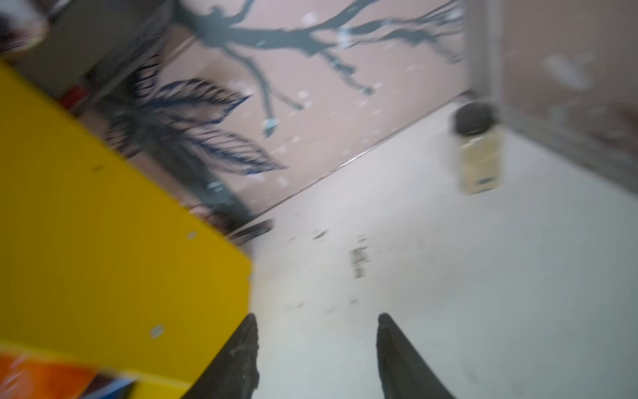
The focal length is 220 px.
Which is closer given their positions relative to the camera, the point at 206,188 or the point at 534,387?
the point at 534,387

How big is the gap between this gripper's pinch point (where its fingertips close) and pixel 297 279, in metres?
0.282

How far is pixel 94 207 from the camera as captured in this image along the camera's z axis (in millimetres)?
233

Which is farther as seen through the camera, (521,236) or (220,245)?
(220,245)

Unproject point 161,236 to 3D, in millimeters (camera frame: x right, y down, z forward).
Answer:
(-196, 46, 283)

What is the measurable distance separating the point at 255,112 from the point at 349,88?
194 millimetres

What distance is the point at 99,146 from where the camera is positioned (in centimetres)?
26.3

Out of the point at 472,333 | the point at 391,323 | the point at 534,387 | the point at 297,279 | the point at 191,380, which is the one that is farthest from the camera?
the point at 297,279

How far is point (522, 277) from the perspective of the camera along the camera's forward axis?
22.7 centimetres

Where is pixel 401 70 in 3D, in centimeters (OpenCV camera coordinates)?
(16.4, -22.9, 43.5)

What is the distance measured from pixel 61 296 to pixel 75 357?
0.048 metres

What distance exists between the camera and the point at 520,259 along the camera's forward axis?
0.778 ft

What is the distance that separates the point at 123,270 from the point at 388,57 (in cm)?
49.8

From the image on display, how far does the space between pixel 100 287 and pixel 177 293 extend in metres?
0.072

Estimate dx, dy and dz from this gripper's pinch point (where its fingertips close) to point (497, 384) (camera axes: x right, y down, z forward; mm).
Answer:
(154, 99, 96)

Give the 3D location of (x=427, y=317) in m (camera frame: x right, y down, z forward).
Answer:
(0.121, 0.123, 0.246)

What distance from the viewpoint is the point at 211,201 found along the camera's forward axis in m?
0.551

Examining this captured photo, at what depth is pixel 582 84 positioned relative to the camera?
293mm

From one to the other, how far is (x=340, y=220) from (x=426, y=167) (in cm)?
16.9

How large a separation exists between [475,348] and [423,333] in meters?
0.045

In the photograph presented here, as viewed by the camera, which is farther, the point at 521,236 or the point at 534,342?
the point at 521,236

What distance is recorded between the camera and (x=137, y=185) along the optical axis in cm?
28.3

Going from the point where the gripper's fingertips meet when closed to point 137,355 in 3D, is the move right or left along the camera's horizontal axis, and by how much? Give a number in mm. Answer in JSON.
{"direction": "left", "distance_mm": 174}

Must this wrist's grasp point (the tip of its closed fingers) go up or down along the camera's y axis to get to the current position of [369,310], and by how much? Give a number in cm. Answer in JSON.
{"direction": "down", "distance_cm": 8.2}

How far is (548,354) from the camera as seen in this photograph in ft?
0.616

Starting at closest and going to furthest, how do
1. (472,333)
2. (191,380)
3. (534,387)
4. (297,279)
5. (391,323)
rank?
(391,323) → (534,387) → (472,333) → (191,380) → (297,279)

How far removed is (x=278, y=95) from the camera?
1.439ft
